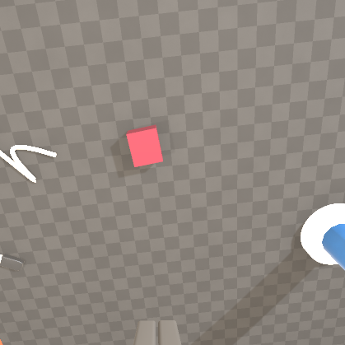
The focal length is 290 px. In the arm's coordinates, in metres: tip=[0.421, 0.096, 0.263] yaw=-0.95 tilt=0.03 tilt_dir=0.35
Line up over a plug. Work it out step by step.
Plug: at (8, 261)
Spot straight below the gripper: (153, 152)
Error right in the image ≈ -0.207 m
Error up in the image ≈ -0.161 m
Image right, in the arm's axes = (cos(yaw), sin(yaw)) = (cos(-0.95), sin(-0.95)) = (0.582, -0.813)
Image up, in the arm's axes = (-sin(yaw), cos(yaw)) = (0.813, 0.582)
Move = error right * image right + error up * image up = -0.207 * (0.582, -0.813) + (-0.161) * (0.813, 0.582) = (-0.251, 0.075) m
Goal = tip + move = (0.421, 0.096) + (-0.251, 0.075) = (0.170, 0.171) m
Length of the move = sqrt((-0.251)^2 + 0.075^2) = 0.262 m
Lined up before moving (within 0.02 m)? 0.262 >= 0.02, so no
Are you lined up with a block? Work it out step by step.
Block: at (144, 146)
Spot straight below the gripper: (153, 152)
Error right in the image ≈ -0.011 m
Error up in the image ≈ 0.008 m
Image right, in the arm's axes = (cos(yaw), sin(yaw)) = (cos(-0.95), sin(-0.95)) = (0.582, -0.813)
Image up, in the arm's axes = (-sin(yaw), cos(yaw)) = (0.813, 0.582)
Move = error right * image right + error up * image up = -0.011 * (0.582, -0.813) + 0.008 * (0.813, 0.582) = (0.000, 0.014) m
Goal = tip + move = (0.421, 0.096) + (0.000, 0.014) = (0.421, 0.110) m
Length of the move = sqrt(0.000^2 + 0.014^2) = 0.014 m
Lined up (within 0.02 m)? 0.014 < 0.02, so yes
